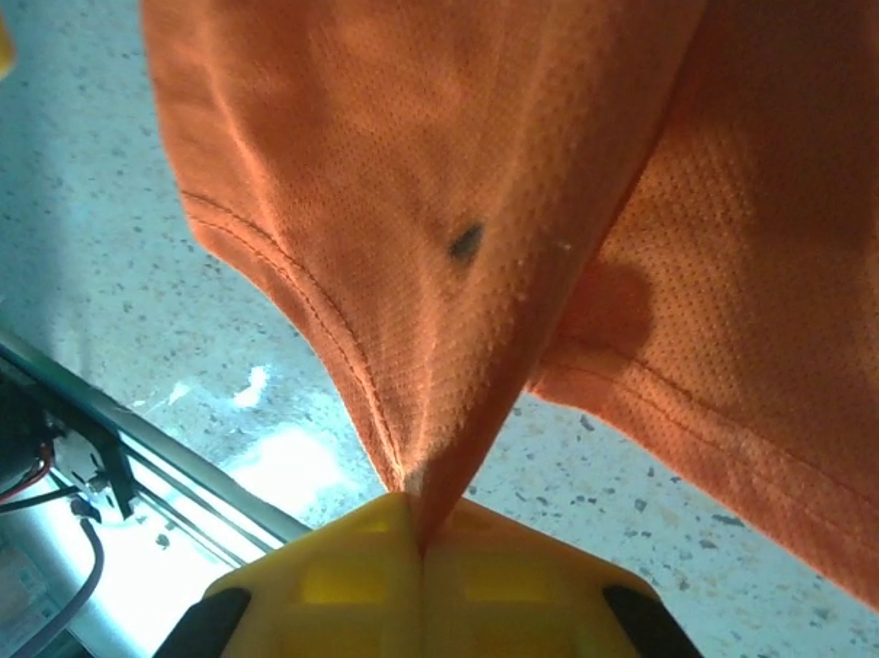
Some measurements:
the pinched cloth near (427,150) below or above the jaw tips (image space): above
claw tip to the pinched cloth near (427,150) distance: 6.9 cm
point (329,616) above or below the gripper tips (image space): below
